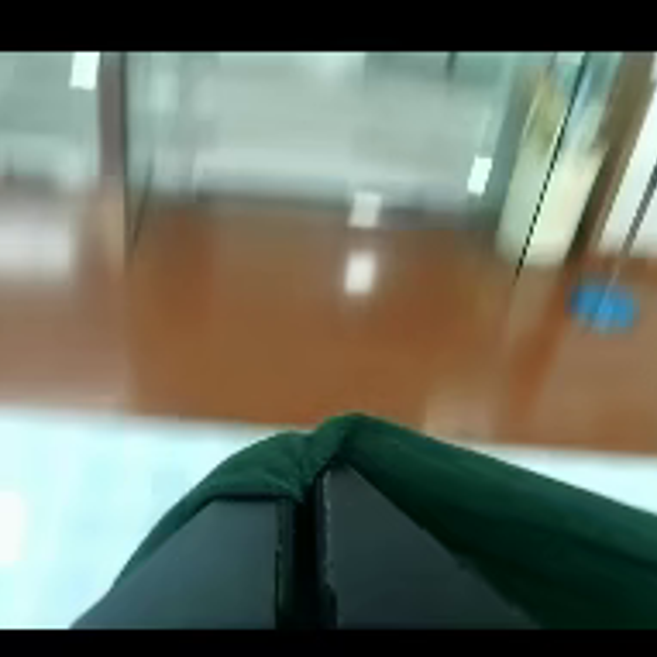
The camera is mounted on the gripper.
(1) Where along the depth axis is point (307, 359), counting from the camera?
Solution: 111.8 centimeters
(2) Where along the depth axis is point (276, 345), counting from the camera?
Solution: 113.3 centimeters
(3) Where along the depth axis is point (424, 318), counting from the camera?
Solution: 123.6 centimeters
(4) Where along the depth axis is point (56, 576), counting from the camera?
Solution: 77.9 centimeters
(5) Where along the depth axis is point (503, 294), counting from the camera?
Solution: 131.9 centimeters
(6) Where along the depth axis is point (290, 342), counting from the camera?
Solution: 114.3 centimeters
